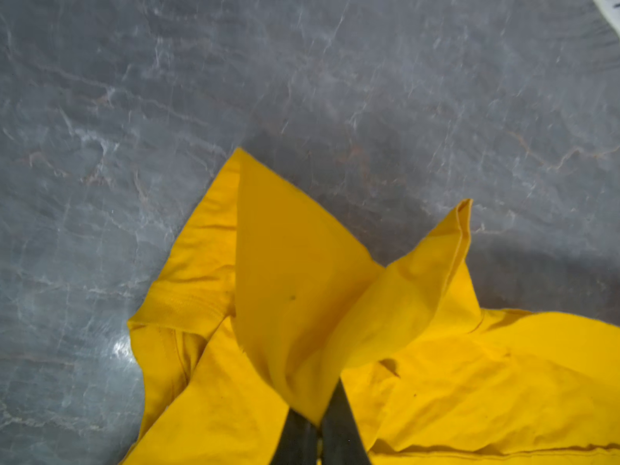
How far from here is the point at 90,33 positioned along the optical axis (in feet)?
0.552

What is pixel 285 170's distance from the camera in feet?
0.667

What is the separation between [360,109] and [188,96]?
5.09 inches

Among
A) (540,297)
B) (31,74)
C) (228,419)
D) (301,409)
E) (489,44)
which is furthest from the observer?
(540,297)

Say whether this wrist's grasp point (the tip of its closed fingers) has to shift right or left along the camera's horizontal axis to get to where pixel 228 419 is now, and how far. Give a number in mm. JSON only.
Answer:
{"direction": "left", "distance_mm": 67}

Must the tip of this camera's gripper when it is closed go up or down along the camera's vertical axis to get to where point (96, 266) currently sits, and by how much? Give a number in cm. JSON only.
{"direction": "up", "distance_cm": 2.9}

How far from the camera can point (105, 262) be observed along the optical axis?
0.180m

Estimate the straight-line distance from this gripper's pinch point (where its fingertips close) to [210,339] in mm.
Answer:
127

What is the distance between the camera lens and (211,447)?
20.1 cm

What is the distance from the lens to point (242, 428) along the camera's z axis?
8.12 inches

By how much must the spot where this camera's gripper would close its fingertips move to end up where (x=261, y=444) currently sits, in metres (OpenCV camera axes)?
(-0.042, 0.110, 0.116)

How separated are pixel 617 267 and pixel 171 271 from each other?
0.491 meters

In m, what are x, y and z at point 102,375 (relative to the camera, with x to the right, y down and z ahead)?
(-0.143, 0.093, 0.184)

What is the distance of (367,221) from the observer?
22.3 cm

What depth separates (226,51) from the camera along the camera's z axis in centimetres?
18.7

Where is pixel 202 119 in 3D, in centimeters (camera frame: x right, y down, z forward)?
(-7.6, -7.5, 18.7)

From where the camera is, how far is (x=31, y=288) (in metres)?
0.171

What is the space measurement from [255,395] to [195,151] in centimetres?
18.0

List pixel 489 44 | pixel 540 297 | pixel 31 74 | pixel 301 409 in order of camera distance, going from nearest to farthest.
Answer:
pixel 301 409 → pixel 31 74 → pixel 489 44 → pixel 540 297

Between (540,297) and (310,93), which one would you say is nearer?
(310,93)

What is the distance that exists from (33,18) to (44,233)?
12.1 cm

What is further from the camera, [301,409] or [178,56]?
[178,56]

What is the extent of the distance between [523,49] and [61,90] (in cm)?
38.1

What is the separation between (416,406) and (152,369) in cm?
23.0

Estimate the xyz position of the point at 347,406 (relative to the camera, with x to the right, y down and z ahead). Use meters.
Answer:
(0.011, 0.046, 0.073)

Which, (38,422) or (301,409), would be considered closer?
(301,409)

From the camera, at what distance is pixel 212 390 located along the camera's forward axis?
19.8 centimetres
